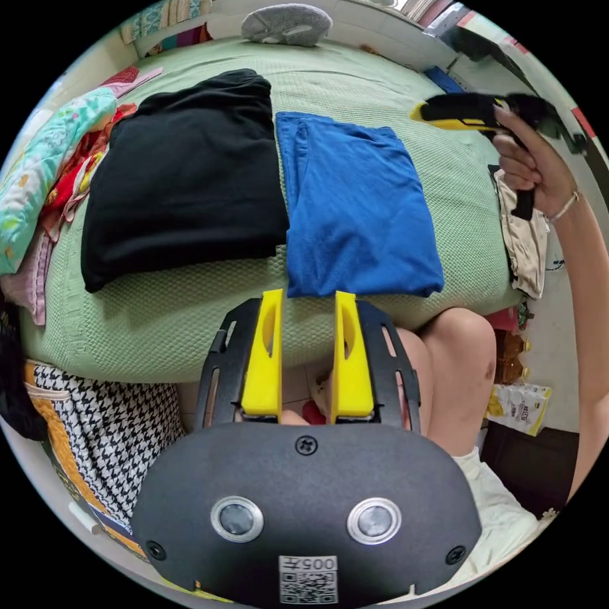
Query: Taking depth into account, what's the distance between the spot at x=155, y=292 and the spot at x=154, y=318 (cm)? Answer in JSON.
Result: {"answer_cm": 3.3}
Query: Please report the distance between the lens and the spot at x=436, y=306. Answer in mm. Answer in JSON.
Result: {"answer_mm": 260}
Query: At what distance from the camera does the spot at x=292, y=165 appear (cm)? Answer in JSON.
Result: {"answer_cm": 21.5}
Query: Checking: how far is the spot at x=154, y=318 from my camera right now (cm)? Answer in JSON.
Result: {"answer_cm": 18.8}
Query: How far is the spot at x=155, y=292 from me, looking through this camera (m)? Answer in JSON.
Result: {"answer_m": 0.189}
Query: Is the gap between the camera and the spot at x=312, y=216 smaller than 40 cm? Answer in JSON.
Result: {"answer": true}
